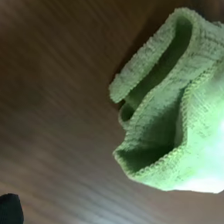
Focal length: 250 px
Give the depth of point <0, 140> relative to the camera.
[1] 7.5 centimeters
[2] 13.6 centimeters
2
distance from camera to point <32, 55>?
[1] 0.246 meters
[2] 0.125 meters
2
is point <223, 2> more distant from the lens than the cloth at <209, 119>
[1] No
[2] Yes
2
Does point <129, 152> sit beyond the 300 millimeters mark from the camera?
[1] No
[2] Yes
1
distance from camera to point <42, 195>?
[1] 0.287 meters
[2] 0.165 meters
2
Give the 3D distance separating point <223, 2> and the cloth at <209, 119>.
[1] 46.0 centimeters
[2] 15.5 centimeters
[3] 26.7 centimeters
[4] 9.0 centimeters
4
